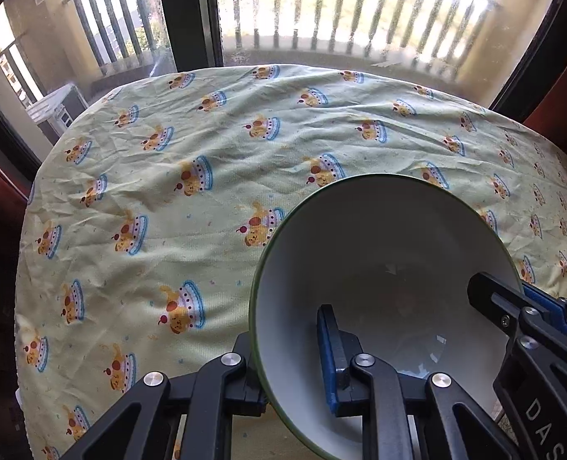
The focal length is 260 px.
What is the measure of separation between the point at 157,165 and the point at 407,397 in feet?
0.833

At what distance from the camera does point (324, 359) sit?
82 mm

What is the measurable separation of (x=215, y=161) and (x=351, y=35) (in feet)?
6.407

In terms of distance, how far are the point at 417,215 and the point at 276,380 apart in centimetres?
9.9

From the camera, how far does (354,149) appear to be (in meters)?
0.236

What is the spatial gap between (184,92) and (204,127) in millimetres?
86

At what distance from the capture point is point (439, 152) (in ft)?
0.802

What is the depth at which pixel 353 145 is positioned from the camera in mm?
238

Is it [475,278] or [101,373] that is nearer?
[475,278]

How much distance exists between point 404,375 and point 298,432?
0.128ft

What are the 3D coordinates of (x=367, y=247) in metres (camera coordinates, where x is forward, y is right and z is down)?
(0.119, 0.041, 0.008)

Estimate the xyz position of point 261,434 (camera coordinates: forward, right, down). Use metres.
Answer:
(0.132, -0.017, 0.138)

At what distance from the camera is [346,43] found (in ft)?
4.973

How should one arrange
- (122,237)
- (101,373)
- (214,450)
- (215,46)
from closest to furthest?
(214,450) < (101,373) < (122,237) < (215,46)

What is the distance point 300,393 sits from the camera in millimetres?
77

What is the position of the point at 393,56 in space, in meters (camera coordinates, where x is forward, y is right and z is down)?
(1.551, 0.853, -1.406)

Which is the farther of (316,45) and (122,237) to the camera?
(316,45)

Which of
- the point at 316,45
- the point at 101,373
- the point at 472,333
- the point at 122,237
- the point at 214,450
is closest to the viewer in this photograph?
the point at 214,450

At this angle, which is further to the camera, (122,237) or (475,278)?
(122,237)

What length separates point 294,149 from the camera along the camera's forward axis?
23.1 cm

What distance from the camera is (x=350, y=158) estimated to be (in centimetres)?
23.0

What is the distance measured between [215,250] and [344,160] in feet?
0.463

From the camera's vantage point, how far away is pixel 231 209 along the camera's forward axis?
0.667 feet
